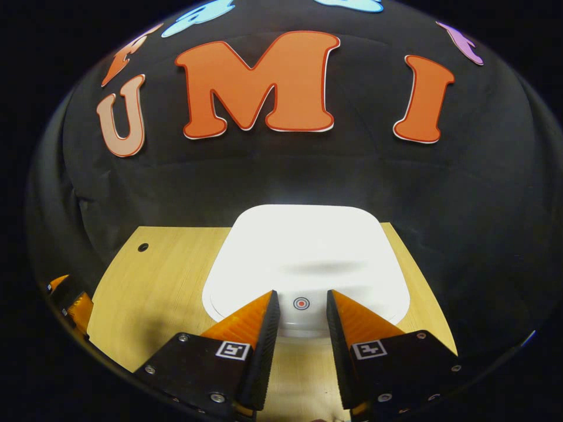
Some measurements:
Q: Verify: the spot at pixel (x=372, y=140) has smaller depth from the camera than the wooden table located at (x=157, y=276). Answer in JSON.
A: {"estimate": true}
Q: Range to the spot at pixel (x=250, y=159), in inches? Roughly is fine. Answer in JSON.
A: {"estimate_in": 18}
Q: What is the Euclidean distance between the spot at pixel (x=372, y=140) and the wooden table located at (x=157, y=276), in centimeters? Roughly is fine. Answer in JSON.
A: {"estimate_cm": 77}
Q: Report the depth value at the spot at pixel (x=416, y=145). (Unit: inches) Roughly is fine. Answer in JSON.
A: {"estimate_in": 15}
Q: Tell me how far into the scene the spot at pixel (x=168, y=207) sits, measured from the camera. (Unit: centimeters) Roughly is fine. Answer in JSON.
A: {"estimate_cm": 62}
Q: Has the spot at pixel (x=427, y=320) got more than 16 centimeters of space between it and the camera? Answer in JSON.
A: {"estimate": true}
